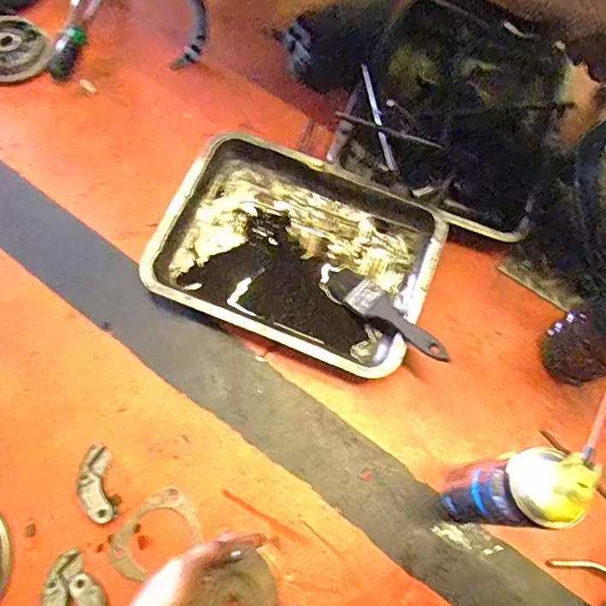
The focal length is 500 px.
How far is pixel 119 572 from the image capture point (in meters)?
0.55

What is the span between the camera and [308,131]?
2.368 ft

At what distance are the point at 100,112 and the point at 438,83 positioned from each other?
0.51 m

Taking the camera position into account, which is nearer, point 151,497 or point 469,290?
point 151,497

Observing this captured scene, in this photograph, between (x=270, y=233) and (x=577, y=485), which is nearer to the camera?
(x=577, y=485)

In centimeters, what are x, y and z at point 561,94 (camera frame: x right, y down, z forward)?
(37.9, -30.5, 73.8)

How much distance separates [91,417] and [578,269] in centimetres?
66.2

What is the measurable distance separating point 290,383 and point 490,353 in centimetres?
26.6

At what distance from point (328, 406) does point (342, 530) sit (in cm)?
14.1

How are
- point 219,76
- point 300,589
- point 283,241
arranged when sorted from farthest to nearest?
1. point 219,76
2. point 283,241
3. point 300,589

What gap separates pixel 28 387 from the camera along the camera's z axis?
61.9 centimetres

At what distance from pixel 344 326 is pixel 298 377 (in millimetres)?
90

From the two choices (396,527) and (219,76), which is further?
(219,76)

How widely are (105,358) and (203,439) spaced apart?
160 millimetres

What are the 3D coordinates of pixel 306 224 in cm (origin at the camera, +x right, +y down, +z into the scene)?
(0.5, -10.9, 70.1)

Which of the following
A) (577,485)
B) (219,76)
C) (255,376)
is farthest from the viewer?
(219,76)

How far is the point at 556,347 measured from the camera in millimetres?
643

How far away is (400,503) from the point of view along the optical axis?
0.59 m

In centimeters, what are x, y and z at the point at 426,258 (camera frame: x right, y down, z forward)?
(16.1, -5.9, 65.7)

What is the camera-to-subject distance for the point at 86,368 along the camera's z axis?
624mm

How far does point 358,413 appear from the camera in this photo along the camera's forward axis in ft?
2.04

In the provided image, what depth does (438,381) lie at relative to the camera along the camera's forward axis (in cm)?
65.0

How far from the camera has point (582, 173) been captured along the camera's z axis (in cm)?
68.1
